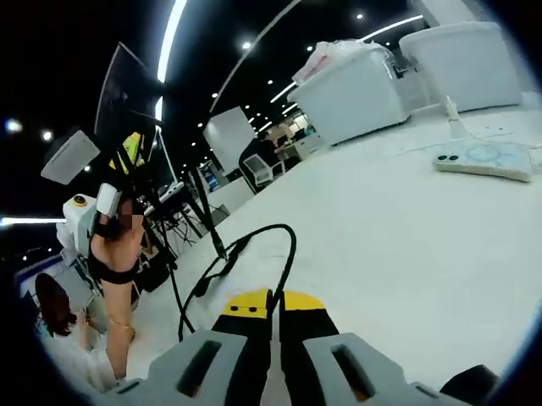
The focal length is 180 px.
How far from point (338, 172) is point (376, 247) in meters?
0.260

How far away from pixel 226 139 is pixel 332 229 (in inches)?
199.77

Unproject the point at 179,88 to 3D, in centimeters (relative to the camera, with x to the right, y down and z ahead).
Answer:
(-197.4, -223.6, 253.4)

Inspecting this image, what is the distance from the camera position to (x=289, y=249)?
0.711 feet

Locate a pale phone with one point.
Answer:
(484, 160)

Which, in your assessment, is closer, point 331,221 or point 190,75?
point 331,221

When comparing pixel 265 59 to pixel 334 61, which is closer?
pixel 334 61

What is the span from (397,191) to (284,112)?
6029 millimetres

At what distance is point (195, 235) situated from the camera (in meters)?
1.700

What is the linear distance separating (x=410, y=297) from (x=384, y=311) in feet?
0.063

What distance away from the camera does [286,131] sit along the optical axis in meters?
4.011

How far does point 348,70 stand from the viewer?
1.388 ft

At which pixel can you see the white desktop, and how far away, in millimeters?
(406, 254), 110 millimeters

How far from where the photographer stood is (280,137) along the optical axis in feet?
11.940

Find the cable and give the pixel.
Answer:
[286, 269]

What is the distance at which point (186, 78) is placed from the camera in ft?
7.836

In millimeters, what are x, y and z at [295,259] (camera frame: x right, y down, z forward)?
(16, 62, 191)

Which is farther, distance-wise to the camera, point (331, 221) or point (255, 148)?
point (255, 148)

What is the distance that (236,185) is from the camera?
2140mm

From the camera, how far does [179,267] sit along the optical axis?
0.378 metres
